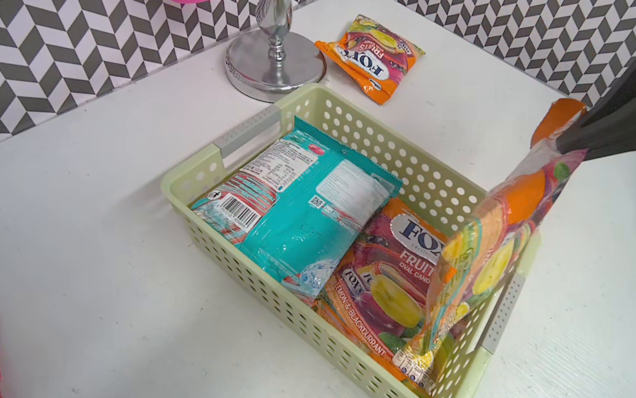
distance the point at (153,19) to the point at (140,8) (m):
0.021
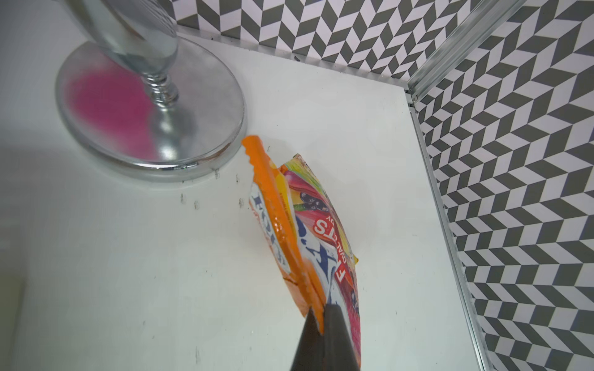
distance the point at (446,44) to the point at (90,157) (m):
0.518
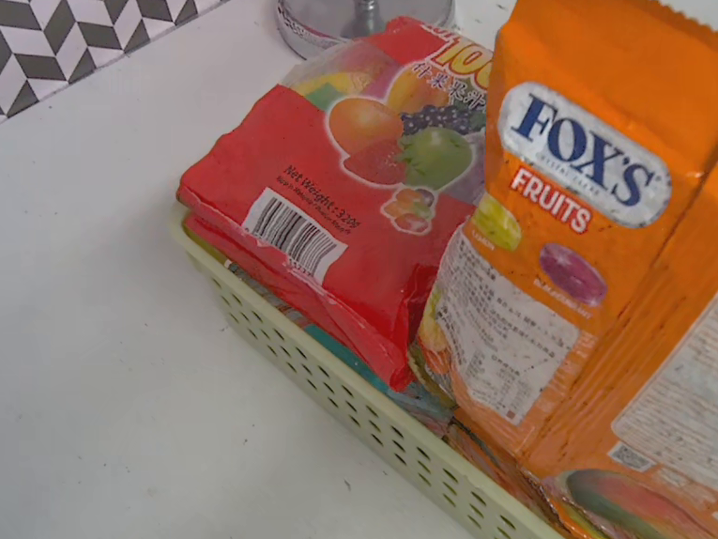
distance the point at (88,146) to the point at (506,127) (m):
0.401
